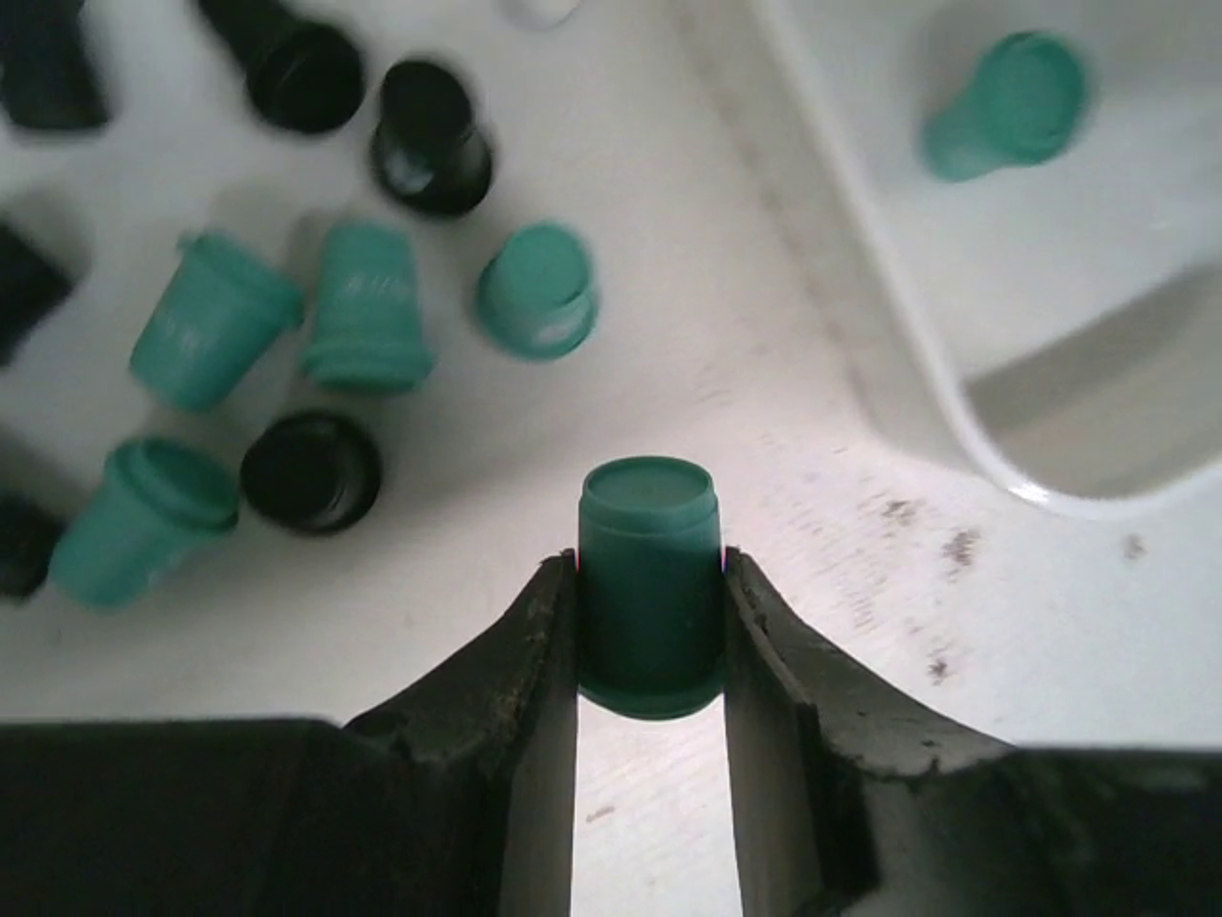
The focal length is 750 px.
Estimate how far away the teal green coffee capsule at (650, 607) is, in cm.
13.5
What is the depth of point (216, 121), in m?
0.219
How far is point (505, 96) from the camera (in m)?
0.230
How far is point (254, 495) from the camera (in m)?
0.183
